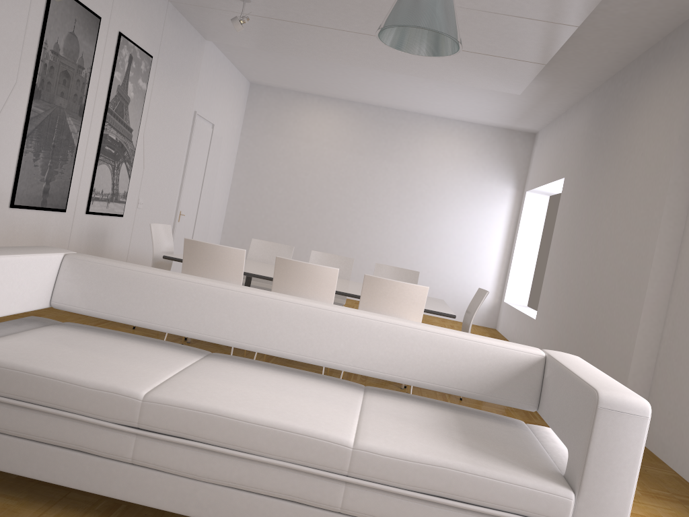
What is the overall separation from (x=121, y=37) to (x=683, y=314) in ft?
18.0

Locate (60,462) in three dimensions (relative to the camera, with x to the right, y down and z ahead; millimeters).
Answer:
(-1006, 769, 2117)

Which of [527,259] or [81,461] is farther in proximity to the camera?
[527,259]

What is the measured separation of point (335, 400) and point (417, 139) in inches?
343

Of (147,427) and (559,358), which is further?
(559,358)

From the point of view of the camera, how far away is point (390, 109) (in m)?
10.7

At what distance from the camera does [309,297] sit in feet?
14.4

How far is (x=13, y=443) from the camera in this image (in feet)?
6.99

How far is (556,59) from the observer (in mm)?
6581

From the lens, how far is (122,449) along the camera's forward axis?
209 cm

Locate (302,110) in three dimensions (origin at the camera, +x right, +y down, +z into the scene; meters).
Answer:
(-0.76, -2.45, 10.80)

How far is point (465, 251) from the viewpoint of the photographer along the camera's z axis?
10.6 m

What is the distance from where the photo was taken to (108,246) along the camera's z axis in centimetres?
636

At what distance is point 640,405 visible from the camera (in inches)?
76.8

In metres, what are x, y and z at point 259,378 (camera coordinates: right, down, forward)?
(-0.36, 0.56, 2.51)

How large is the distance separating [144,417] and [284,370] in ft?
2.57

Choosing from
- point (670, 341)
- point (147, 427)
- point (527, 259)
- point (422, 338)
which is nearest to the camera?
point (147, 427)

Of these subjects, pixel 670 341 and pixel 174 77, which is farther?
pixel 174 77

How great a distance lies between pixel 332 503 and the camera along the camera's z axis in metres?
2.03

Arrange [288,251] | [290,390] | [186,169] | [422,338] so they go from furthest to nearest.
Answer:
[186,169], [288,251], [422,338], [290,390]

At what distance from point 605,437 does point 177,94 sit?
21.8 ft

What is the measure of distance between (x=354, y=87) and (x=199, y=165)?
279 cm

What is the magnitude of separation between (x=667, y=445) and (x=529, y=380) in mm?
2501
